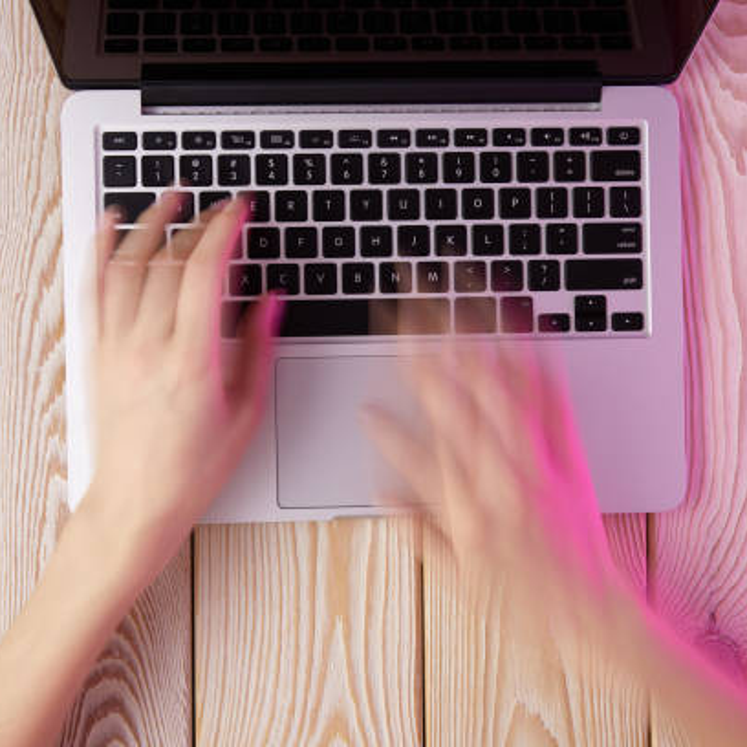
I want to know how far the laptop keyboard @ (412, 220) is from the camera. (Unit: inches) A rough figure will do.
20
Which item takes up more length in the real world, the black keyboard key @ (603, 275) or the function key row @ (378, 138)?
function key row
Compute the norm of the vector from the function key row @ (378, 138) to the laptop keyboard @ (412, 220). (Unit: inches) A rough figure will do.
2
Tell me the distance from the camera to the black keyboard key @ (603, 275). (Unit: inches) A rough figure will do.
20
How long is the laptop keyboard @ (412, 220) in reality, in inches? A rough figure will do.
11
